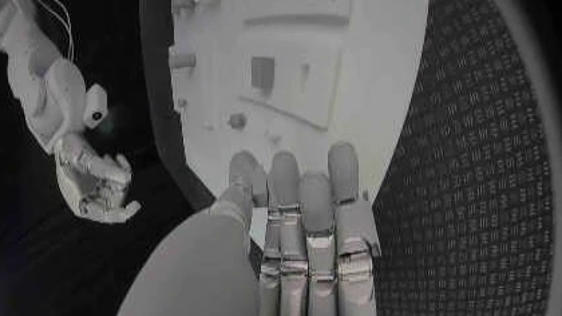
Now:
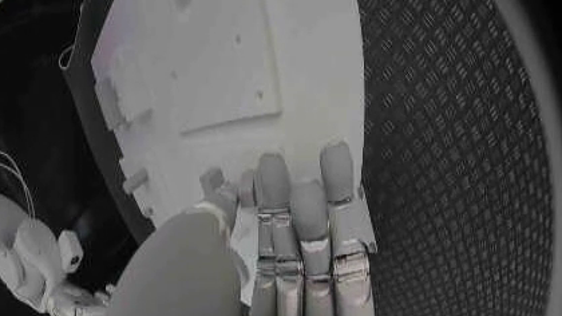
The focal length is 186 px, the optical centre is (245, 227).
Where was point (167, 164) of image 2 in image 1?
[220, 52]
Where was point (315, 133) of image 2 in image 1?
[375, 50]
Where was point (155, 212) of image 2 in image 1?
[189, 106]
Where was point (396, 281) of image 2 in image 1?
[414, 254]
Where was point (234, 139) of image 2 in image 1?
[296, 36]
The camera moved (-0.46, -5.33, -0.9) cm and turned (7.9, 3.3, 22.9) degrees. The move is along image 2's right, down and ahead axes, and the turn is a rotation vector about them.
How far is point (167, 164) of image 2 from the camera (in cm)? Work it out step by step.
Match in image 1: (220, 52)
Lens distortion: too large to triangulate
Estimated depth ≈ 20.9 cm
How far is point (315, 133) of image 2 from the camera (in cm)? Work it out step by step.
Match in image 1: (375, 50)
Lens distortion: too large to triangulate
Estimated depth ≈ 10.2 cm
